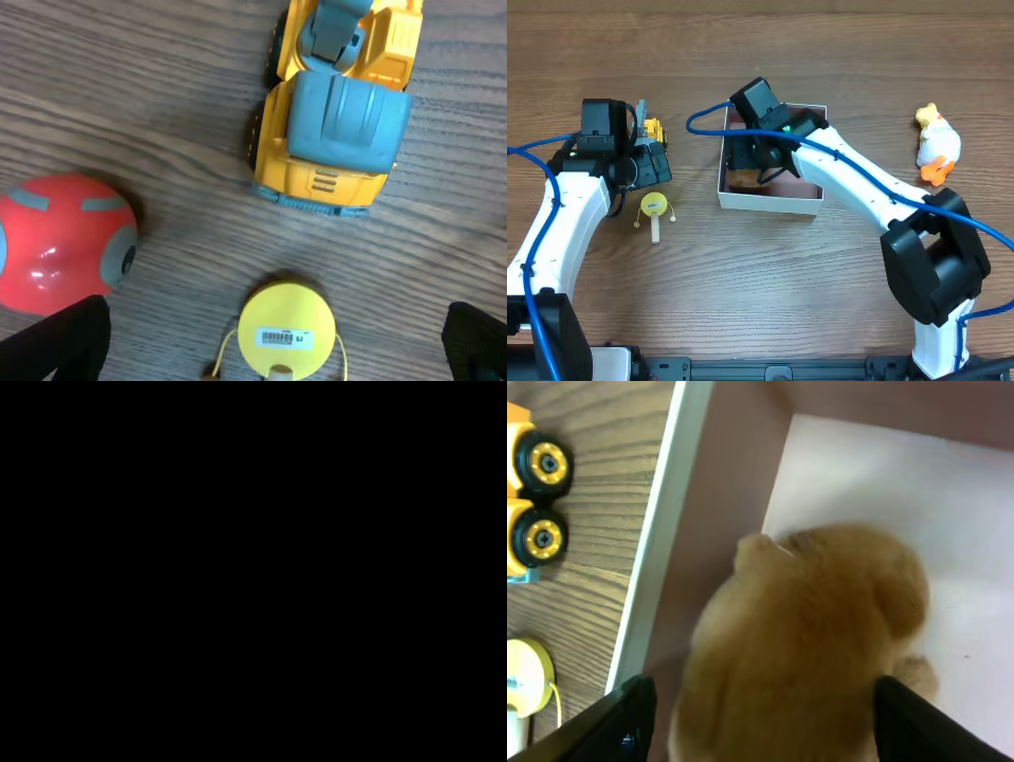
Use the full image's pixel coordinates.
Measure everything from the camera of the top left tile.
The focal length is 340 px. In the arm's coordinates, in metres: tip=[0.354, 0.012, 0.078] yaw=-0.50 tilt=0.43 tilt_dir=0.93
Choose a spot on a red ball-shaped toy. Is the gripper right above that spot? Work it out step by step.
Red ball-shaped toy: at (51, 244)
Where the gripper would land: (267, 250)
Offset right in the picture: about -0.078 m
Offset up in the picture: about 0.015 m
Picture right, in the arm's axes = (cos(yaw), sin(yaw)) = (cos(-0.50), sin(-0.50)) = (0.878, -0.479)
Picture up, in the arm's axes = (-sin(yaw), cos(yaw)) = (0.479, 0.878)
Move = offset right * picture right + offset up * picture up = -0.078 * (0.878, -0.479) + 0.015 * (0.479, 0.878) = (-0.061, 0.051) m
Goal = tip + move = (0.354, 0.012) + (-0.061, 0.051) = (0.293, 0.063) m
Distance to move = sqrt((-0.061)^2 + 0.051^2) = 0.080 m
Lined up (within 0.02 m)? 0.080 >= 0.02, so no
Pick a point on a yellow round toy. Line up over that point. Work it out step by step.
Yellow round toy: at (286, 333)
Where the gripper would land: (267, 250)
Offset right in the picture: about 0.010 m
Offset up in the picture: about -0.040 m
Picture right, in the arm's axes = (cos(yaw), sin(yaw)) = (cos(-0.50), sin(-0.50)) = (0.878, -0.479)
Picture up, in the arm's axes = (-sin(yaw), cos(yaw)) = (0.479, 0.878)
Move = offset right * picture right + offset up * picture up = 0.010 * (0.878, -0.479) + (-0.040) * (0.479, 0.878) = (-0.010, -0.040) m
Goal = tip + move = (0.354, 0.012) + (-0.010, -0.040) = (0.344, -0.028) m
Distance to move = sqrt((-0.010)^2 + (-0.040)^2) = 0.041 m
Lined up before moving (within 0.02 m)? 0.041 >= 0.02, so no
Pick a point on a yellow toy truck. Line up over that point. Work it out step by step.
Yellow toy truck: at (336, 106)
Where the gripper would land: (267, 250)
Offset right in the picture: about 0.020 m
Offset up in the picture: about 0.061 m
Picture right, in the arm's axes = (cos(yaw), sin(yaw)) = (cos(-0.50), sin(-0.50)) = (0.878, -0.479)
Picture up, in the arm's axes = (-sin(yaw), cos(yaw)) = (0.479, 0.878)
Move = offset right * picture right + offset up * picture up = 0.020 * (0.878, -0.479) + 0.061 * (0.479, 0.878) = (0.047, 0.044) m
Goal = tip + move = (0.354, 0.012) + (0.047, 0.044) = (0.401, 0.056) m
Distance to move = sqrt(0.047^2 + 0.044^2) = 0.064 m
Lined up before moving (within 0.02 m)? 0.064 >= 0.02, so no
